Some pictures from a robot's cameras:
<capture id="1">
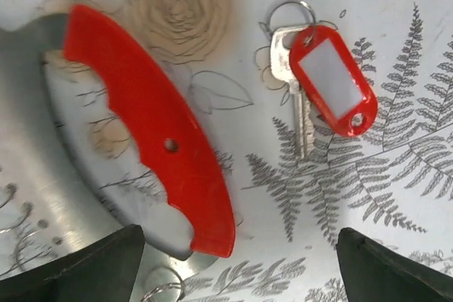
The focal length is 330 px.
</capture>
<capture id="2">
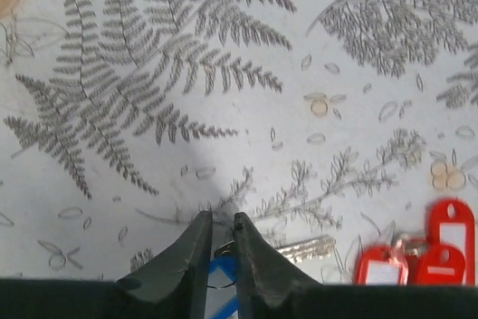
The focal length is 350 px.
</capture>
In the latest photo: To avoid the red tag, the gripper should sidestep left.
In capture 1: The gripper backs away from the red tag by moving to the left.
